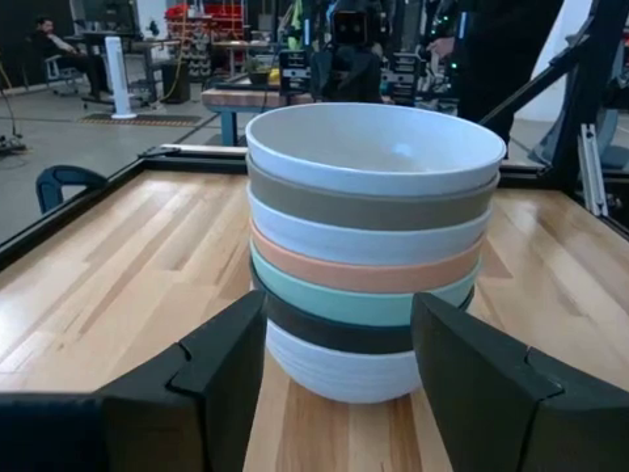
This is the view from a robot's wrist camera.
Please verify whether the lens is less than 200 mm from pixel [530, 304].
Nope.
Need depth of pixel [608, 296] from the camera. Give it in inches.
17.1 in.
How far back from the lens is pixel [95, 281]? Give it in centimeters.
43.0 cm.
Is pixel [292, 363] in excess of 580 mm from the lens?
Nope.
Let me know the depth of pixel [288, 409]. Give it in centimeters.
29.3 cm.
